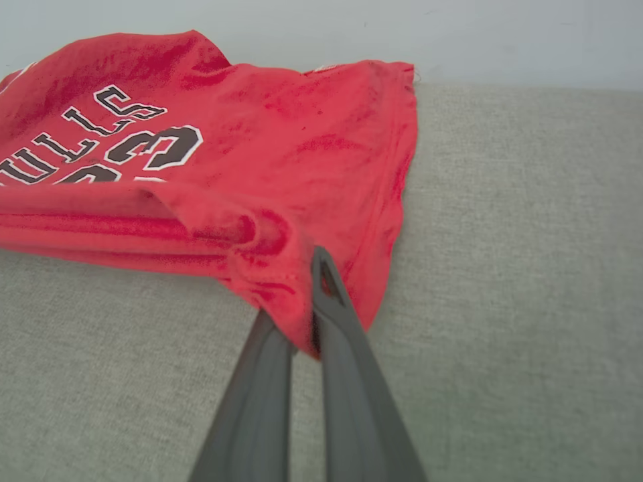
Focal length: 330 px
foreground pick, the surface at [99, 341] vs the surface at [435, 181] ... the surface at [99, 341]
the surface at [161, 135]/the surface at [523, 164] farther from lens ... the surface at [161, 135]
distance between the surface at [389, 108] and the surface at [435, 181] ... 0.076 meters
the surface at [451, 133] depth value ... 0.216 meters
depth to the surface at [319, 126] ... 0.218 meters
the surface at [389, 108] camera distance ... 0.235 meters
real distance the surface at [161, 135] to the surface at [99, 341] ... 0.148 meters
